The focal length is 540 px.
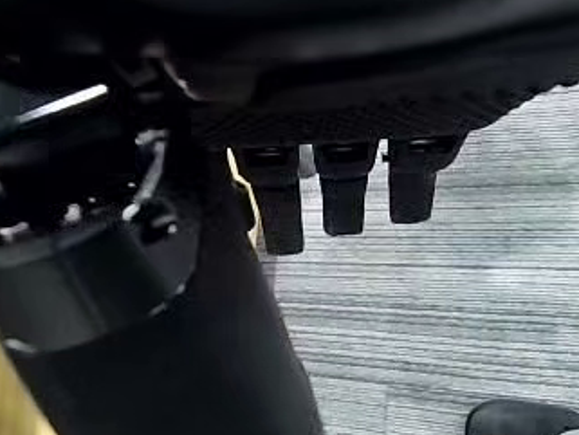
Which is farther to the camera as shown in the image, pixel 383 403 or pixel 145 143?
pixel 383 403

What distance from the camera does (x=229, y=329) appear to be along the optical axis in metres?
0.08

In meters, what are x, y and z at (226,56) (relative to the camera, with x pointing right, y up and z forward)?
(-0.006, 0.016, 0.055)

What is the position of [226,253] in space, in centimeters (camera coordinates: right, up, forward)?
(-0.9, -0.5, 7.6)

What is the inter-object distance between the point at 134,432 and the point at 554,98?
1.932 feet

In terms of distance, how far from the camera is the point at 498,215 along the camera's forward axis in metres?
0.56

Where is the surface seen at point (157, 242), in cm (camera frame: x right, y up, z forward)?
(-1.6, -0.3, 6.6)

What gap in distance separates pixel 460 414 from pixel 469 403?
1.4cm

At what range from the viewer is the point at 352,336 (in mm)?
577

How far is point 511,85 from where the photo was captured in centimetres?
6.3

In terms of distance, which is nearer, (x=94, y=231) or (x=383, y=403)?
(x=94, y=231)

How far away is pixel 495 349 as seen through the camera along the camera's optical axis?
1.742 feet

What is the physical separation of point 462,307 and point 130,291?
52.8 centimetres

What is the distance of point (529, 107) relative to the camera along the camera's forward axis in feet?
1.88

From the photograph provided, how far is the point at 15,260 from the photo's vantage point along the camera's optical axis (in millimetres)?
61

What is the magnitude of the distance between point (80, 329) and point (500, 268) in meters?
0.54

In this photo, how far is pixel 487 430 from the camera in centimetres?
50.7

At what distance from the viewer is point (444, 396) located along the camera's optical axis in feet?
1.75

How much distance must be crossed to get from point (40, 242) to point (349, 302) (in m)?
0.54
